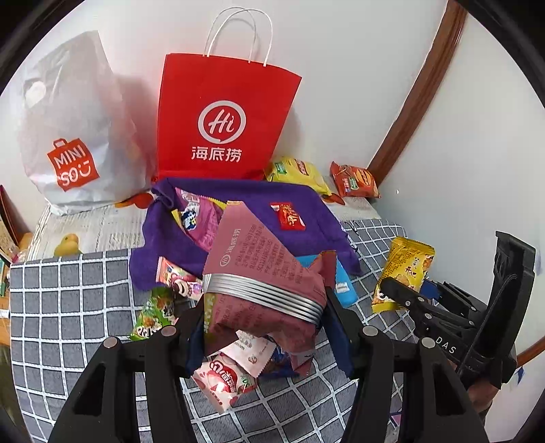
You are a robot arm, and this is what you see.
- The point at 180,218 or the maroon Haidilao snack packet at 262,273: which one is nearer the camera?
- Pretty sure it's the maroon Haidilao snack packet at 262,273.
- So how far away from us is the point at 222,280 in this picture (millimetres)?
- Looks like 87 millimetres.
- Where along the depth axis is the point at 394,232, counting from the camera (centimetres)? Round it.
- Maybe 55 centimetres.
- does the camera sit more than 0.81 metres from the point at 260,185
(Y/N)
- N
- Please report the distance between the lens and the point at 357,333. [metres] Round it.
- The camera is 0.07 metres from the point at 357,333.
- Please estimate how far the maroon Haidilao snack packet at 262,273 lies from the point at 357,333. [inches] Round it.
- Straight line: 2 inches.
